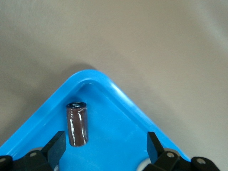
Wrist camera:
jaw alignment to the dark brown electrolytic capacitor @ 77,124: Left: 4.2 cm, up: 0.8 cm.
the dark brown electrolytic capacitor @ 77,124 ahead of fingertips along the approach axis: 2.8 cm.
